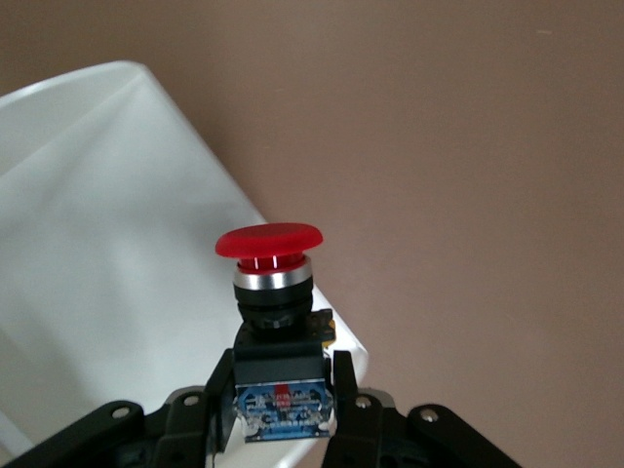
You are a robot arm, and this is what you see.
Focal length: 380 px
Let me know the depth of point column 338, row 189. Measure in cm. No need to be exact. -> 41
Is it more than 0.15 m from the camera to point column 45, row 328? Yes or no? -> yes
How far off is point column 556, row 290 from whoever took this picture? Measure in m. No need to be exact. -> 0.43
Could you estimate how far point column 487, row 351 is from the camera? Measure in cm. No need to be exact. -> 43
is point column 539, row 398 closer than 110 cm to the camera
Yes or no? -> yes
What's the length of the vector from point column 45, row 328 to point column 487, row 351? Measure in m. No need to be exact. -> 0.42
